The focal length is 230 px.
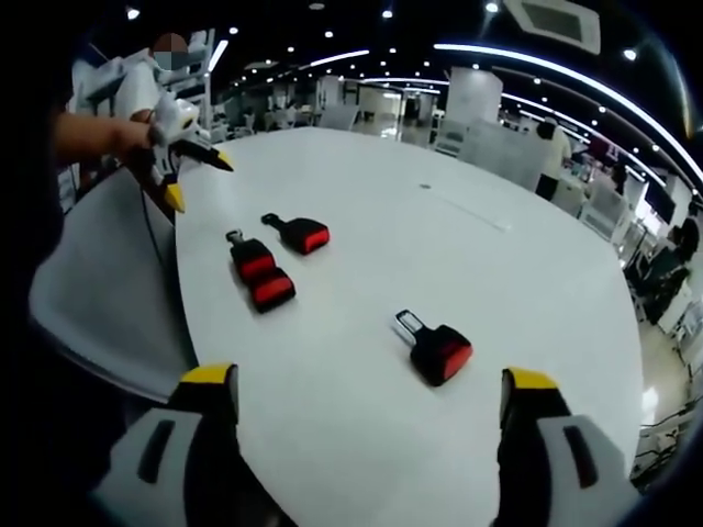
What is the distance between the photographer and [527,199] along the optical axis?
0.688 m

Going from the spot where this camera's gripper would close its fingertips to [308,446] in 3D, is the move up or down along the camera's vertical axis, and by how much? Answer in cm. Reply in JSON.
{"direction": "down", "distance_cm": 8.0}

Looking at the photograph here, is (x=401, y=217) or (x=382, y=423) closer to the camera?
(x=382, y=423)

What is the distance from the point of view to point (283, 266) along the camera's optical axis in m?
0.309

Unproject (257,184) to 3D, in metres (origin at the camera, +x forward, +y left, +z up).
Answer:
(0.555, 0.275, 0.228)

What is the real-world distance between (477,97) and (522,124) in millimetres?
1299

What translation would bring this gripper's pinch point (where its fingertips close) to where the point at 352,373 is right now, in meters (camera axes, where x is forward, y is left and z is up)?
(0.074, 0.011, -0.035)

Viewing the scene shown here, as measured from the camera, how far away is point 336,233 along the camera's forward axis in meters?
0.379

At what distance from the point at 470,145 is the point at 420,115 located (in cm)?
510.7

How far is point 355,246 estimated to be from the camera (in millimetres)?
354

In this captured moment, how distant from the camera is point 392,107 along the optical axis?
4950 mm

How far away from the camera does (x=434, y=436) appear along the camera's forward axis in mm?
153

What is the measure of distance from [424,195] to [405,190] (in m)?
0.050

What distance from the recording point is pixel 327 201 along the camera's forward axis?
18.79 inches

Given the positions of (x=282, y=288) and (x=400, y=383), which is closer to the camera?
(x=400, y=383)

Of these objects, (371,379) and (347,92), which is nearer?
(371,379)

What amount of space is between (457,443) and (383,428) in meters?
0.068

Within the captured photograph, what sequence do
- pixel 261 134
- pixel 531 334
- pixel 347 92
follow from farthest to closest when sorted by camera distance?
pixel 347 92 → pixel 261 134 → pixel 531 334

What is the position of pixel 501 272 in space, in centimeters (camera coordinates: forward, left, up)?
(32.8, -23.0, -0.6)

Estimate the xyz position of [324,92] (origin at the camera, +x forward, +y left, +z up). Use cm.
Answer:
(457.2, 88.5, 445.6)

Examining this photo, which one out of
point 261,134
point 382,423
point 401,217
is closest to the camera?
point 382,423

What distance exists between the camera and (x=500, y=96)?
3341 millimetres

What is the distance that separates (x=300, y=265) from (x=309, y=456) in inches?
9.34

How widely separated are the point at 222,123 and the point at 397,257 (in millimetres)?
5561

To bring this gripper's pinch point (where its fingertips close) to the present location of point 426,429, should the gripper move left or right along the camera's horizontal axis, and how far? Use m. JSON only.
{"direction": "right", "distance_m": 0.053}

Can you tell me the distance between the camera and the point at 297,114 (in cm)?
440.5

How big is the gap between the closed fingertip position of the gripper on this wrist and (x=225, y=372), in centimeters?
7.9
